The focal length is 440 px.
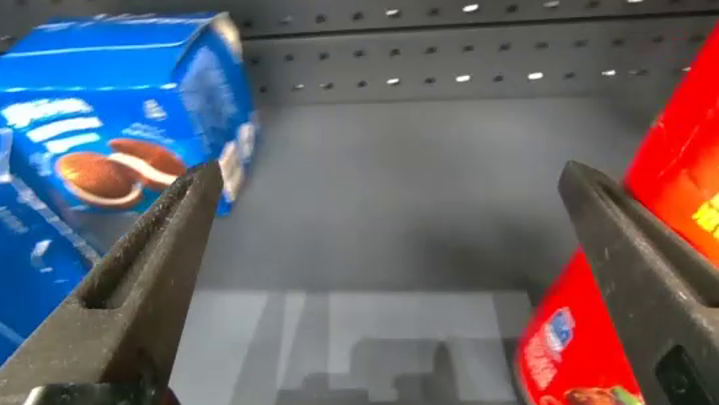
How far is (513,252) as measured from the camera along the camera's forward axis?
22.7cm

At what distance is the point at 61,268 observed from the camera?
14.4cm

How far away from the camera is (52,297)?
14.1 centimetres

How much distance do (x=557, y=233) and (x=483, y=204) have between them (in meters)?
0.042

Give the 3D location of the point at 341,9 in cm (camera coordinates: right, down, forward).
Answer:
(-1.1, -12.5, 28.1)

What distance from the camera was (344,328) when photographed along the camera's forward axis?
0.203m

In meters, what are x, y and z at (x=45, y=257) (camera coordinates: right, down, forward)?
(-0.101, 0.018, 0.139)

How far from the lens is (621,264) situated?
0.323 feet

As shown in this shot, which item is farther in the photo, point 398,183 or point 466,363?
point 398,183

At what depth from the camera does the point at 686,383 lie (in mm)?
78

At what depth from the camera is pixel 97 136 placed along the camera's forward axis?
0.216m

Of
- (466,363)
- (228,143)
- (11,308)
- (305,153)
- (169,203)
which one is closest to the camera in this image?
(169,203)

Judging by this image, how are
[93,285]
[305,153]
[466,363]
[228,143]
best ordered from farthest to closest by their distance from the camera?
1. [305,153]
2. [228,143]
3. [466,363]
4. [93,285]

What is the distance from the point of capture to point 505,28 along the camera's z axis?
284 mm

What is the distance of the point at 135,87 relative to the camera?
191mm

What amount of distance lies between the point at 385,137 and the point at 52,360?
247 millimetres

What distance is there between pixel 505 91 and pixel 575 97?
2.05 inches

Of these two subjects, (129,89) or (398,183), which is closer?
(129,89)

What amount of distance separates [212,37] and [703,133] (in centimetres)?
21.6

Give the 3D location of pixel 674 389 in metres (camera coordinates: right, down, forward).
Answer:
(0.059, 0.035, 0.081)

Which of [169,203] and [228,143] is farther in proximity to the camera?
[228,143]

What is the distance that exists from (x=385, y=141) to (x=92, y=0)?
0.212 meters

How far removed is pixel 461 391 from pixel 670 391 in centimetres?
10.8
